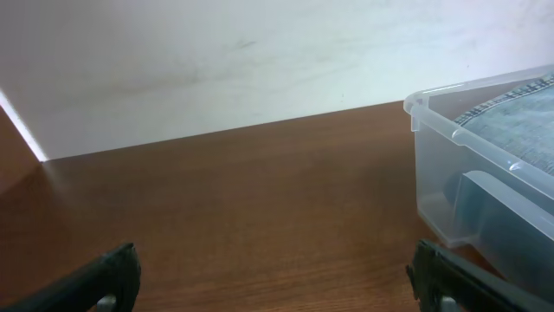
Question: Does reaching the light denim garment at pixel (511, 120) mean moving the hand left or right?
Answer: right

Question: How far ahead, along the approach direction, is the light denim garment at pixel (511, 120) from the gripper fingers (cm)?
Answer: The light denim garment at pixel (511, 120) is 17.3 centimetres ahead.

